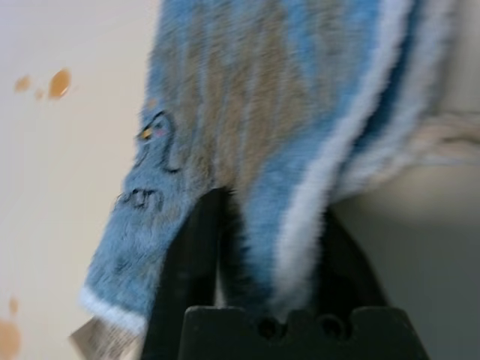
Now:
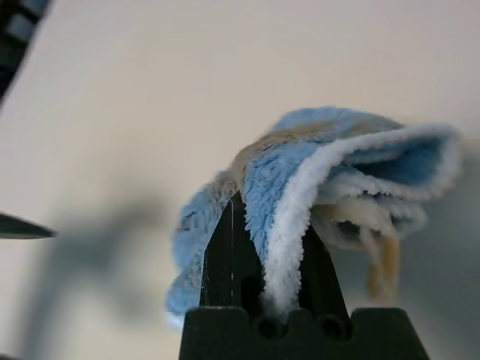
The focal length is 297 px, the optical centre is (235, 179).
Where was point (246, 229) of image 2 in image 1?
on the gripper
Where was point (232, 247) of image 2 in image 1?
on the gripper
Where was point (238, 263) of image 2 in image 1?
on the gripper
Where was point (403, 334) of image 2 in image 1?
on the gripper
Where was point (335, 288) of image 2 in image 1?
on the gripper
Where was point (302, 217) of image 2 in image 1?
moved
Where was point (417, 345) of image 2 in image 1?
on the gripper
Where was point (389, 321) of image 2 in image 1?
on the gripper
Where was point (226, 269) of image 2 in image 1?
on the gripper
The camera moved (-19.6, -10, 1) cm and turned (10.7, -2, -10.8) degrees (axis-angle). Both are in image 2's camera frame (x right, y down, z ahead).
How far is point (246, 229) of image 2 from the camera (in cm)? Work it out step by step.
Match in image 1: it moves with the camera, so can't triangulate
Depth by eye ≈ 9.4 cm
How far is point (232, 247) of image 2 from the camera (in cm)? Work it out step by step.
Match in image 1: it moves with the camera, so can't triangulate
Depth by eye ≈ 8.8 cm
